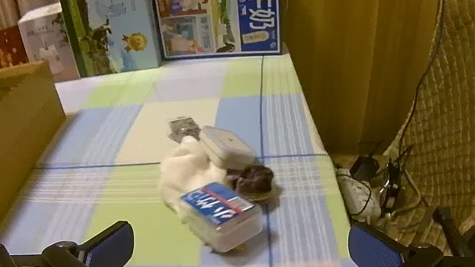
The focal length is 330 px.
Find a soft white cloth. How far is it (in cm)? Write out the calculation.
Pixel: (188, 169)
Opposite edges: (160, 196), (208, 155)
Apparent size = √((208 - 160)² + (196 - 155)²) = 63 px
True size ≈ 7.8 cm
Depth = focal length × true size / apparent size = 330 × 7.8 / 63 = 40.9 cm
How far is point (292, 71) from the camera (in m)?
0.677
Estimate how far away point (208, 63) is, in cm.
73.7
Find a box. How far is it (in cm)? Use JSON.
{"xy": [213, 7], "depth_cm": 68.5}
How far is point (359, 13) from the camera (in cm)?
78.7
